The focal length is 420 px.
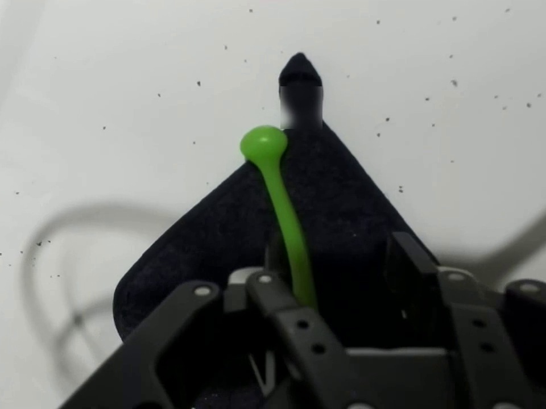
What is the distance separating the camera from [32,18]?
17.4 cm

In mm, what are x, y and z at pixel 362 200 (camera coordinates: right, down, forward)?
(41, -2, 191)

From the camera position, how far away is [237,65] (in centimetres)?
17.8

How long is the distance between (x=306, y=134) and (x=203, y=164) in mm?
51

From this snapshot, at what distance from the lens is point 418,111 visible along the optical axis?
0.182 metres

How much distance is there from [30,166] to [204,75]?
99 mm

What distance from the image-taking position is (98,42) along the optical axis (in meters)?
0.177

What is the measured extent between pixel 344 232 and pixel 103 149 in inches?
4.74

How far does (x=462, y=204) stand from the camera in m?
0.198

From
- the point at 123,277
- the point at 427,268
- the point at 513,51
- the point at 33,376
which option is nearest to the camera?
the point at 427,268

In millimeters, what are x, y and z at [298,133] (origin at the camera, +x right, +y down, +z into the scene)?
(11, -31, 183)

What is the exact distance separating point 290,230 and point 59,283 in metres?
0.135

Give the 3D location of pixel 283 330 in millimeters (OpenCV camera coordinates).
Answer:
(2, 29, 94)

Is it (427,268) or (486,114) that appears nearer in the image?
(427,268)

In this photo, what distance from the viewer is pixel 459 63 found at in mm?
174

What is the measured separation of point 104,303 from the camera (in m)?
0.232

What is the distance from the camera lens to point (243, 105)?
0.184m

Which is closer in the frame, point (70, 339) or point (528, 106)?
point (528, 106)

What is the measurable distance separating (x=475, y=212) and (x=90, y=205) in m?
0.187

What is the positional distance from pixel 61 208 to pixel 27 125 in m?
0.043

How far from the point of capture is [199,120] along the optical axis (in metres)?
0.188

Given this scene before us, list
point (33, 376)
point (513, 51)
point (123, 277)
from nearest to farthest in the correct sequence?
point (513, 51)
point (123, 277)
point (33, 376)

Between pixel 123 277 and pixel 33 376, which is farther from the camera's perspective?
pixel 33 376
